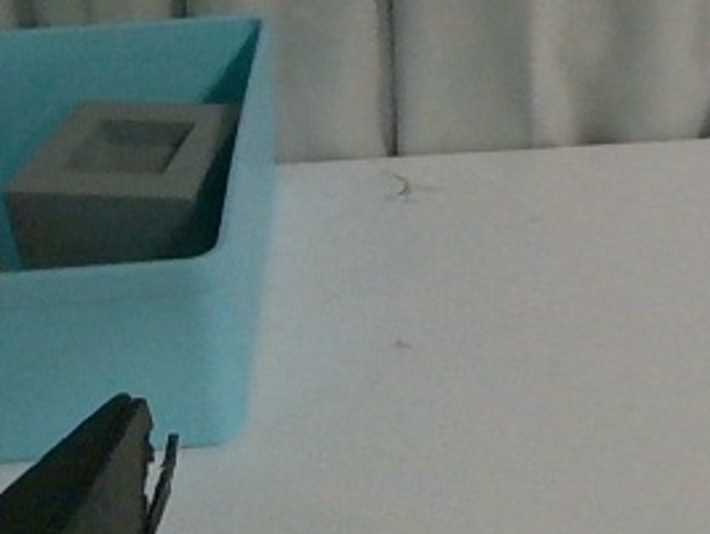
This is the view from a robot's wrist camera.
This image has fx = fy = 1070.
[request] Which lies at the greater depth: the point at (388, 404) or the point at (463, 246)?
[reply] point at (463, 246)
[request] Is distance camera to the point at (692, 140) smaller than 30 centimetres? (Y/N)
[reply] N
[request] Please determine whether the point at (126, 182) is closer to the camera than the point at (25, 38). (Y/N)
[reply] Y
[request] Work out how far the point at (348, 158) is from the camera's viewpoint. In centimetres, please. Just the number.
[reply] 66.2
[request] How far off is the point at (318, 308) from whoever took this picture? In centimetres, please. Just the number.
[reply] 54.7
